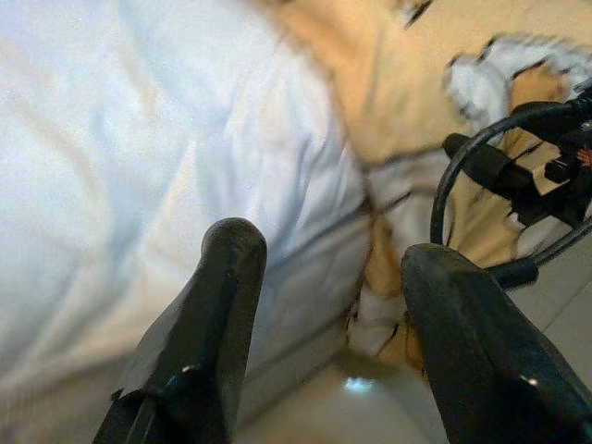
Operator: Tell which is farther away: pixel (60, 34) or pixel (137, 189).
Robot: pixel (60, 34)
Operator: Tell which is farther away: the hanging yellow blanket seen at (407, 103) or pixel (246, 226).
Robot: hanging yellow blanket seen at (407, 103)
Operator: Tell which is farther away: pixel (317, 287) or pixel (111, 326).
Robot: pixel (317, 287)
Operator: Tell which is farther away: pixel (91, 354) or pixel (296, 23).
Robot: pixel (296, 23)
